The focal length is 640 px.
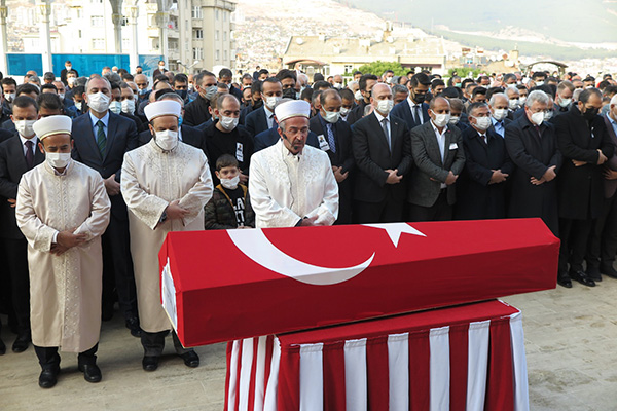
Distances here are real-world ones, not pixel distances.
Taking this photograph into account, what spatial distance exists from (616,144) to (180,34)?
72.9m

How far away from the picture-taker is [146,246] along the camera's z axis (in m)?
4.38

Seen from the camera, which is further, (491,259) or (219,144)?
(219,144)

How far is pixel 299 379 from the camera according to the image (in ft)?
8.49

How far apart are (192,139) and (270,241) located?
9.35 feet

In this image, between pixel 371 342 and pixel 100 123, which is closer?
pixel 371 342

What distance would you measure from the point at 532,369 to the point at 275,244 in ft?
8.65

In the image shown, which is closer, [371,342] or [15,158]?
[371,342]

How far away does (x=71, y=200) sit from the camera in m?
4.09

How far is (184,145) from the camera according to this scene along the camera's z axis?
4453 millimetres

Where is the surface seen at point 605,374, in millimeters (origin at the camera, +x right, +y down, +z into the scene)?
(2081, 1186, 4473)

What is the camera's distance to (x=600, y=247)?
6926 millimetres

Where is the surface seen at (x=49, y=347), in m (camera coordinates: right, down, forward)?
(-1.72, 0.95, 4.25)

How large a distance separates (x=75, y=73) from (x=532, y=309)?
1117 centimetres

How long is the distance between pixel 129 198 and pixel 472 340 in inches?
96.6

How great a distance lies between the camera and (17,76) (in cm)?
1952

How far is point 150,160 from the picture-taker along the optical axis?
14.2ft

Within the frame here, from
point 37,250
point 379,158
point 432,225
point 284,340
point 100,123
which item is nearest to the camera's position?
point 284,340

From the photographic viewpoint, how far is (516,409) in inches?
119

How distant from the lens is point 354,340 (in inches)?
105

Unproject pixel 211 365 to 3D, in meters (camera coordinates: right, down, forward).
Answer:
(-0.69, 1.14, 4.55)

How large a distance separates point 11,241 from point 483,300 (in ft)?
11.7

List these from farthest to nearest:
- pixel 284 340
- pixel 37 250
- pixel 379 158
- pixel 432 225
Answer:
1. pixel 379 158
2. pixel 37 250
3. pixel 432 225
4. pixel 284 340
